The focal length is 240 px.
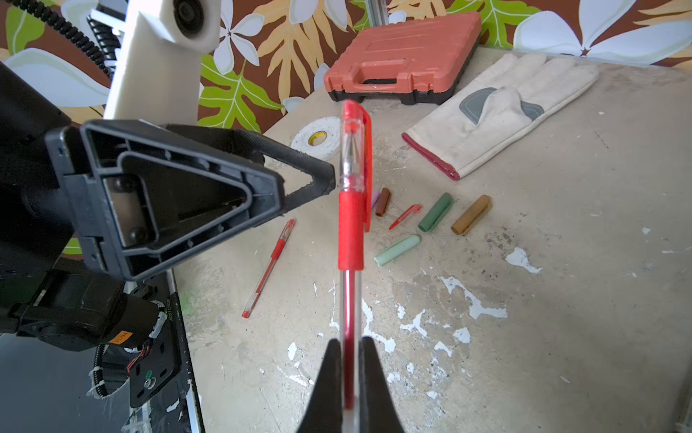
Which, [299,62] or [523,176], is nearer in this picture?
[523,176]

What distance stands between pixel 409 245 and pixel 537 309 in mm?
132

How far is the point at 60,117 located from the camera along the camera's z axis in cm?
14.7

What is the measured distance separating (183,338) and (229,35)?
0.529m

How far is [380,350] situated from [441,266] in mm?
110

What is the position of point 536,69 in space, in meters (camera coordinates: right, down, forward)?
(0.294, -0.209, 0.372)

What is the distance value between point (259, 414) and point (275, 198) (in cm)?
27.4

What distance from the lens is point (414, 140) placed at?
0.389 metres

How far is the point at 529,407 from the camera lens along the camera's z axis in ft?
0.648

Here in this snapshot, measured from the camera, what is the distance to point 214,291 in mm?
382

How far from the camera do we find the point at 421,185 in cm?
35.0

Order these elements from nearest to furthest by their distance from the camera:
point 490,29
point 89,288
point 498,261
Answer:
point 498,261, point 89,288, point 490,29

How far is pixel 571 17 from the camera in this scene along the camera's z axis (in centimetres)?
38.1

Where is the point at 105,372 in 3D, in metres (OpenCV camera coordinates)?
(-0.346, 0.212, 0.351)

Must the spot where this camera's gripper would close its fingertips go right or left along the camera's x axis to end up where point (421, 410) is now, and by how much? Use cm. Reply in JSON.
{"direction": "right", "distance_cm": 6.9}

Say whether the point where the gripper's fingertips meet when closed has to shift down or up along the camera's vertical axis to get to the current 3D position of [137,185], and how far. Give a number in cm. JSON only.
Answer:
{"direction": "up", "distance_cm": 6.3}

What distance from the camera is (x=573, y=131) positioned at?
12.30 inches

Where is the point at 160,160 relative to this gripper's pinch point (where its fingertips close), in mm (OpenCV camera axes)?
(-76, -72, 4)

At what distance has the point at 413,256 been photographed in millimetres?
299

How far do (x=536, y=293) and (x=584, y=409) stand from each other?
0.279 ft

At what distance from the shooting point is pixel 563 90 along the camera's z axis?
13.06 inches

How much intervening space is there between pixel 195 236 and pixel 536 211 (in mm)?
330

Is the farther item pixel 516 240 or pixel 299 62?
pixel 299 62

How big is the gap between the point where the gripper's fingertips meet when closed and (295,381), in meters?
0.221

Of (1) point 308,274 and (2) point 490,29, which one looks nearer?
(1) point 308,274

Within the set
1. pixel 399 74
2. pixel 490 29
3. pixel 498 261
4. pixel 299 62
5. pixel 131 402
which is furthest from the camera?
pixel 299 62

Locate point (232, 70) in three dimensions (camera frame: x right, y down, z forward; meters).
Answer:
(-0.245, -0.296, 0.529)
